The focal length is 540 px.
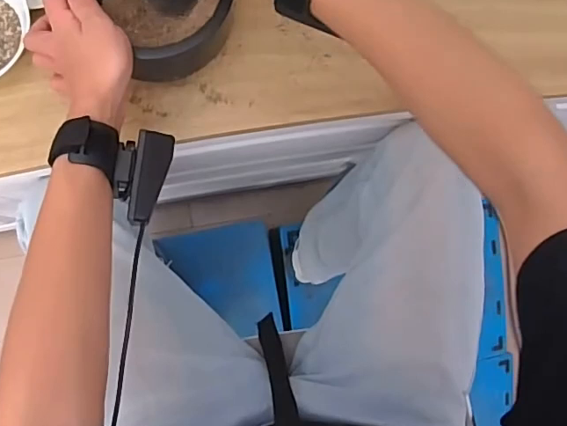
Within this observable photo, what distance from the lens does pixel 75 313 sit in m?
0.303

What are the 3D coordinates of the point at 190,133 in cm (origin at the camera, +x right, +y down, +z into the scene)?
(-8.6, -7.5, 50.1)

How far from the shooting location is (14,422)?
0.259m

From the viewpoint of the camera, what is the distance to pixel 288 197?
4.220 feet

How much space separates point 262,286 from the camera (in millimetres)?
1128

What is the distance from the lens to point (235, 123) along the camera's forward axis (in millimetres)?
508

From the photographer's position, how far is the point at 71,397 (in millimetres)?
281

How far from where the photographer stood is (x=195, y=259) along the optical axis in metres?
1.214

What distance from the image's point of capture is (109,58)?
376mm

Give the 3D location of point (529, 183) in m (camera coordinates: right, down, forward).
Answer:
(0.141, -0.017, 0.285)

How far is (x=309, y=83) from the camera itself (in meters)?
0.520
